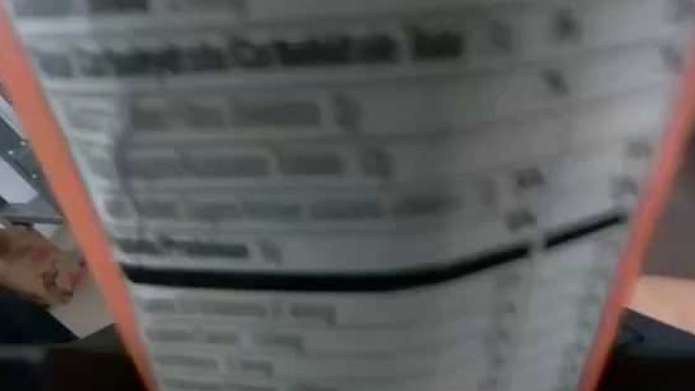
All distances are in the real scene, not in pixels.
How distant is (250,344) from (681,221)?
304mm

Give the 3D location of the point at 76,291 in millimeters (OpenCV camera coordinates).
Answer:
(-1224, 435, 1790)

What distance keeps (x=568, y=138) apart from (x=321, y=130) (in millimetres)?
28

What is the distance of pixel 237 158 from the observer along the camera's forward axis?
0.152 ft

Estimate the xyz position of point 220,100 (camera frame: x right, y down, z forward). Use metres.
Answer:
(-0.014, -0.010, 0.044)

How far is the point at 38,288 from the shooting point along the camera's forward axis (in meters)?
1.670

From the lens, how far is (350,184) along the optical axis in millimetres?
46

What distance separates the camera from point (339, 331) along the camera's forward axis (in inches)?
2.05

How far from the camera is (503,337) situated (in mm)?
55

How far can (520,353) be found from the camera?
57 millimetres

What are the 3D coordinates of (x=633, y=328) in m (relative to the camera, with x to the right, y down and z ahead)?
(0.045, 0.021, 0.066)

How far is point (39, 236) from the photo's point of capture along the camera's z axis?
66.82 inches

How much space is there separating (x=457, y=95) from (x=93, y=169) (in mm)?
43

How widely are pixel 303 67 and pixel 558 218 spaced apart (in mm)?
36

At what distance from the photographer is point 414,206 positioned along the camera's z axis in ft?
0.155

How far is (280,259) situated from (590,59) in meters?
0.041

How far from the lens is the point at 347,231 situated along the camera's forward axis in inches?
1.90
